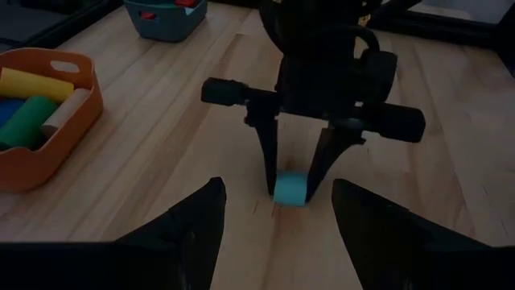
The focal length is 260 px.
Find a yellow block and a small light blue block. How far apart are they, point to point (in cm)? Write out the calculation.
Yellow block: at (24, 84), depth ≈ 27.1 cm
Small light blue block: at (290, 192), depth ≈ 24.1 cm
Difference across the image ≈ 29.6 cm
Depth difference = 27.1 - 24.1 = 3.0 cm
Total distance = √(difference across the image² + depth difference²) = √(29.6² + 3.0²) = 29.8 cm
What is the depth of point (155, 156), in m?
0.274
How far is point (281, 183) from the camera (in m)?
0.243
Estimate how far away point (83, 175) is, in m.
0.254
